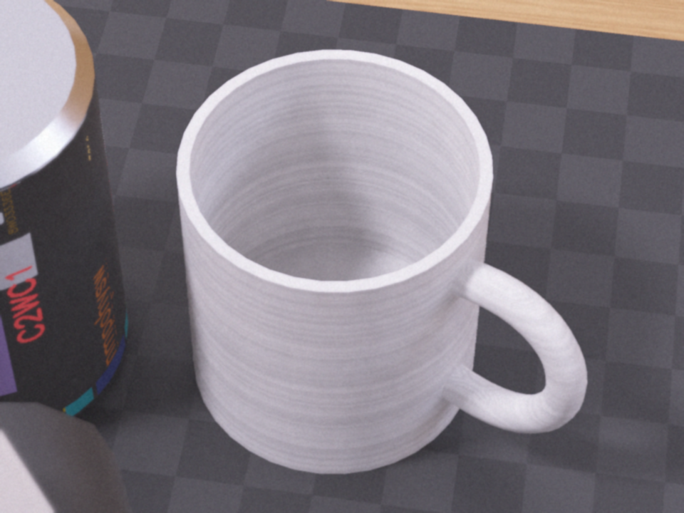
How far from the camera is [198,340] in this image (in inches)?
20.52

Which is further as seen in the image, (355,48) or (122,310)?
(355,48)

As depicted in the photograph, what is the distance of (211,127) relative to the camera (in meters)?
0.50

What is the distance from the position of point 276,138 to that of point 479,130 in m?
0.06

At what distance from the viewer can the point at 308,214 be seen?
0.56 meters

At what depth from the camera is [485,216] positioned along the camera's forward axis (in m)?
0.49

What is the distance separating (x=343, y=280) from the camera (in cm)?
56.4

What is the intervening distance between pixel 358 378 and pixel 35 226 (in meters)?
0.09

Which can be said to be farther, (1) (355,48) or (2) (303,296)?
(1) (355,48)

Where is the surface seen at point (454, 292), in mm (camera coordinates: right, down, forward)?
(27, 9, 486)

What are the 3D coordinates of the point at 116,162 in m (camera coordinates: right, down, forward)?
(-0.067, -0.028, 0.595)

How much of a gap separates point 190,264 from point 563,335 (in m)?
0.09

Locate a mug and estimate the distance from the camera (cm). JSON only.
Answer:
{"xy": [348, 211], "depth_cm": 56.0}

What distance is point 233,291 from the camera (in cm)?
48.0

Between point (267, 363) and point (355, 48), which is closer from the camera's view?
point (267, 363)

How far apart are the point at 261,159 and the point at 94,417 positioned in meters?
0.08

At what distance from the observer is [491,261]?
1.882ft

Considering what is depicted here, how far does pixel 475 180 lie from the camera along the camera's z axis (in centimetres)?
50.1
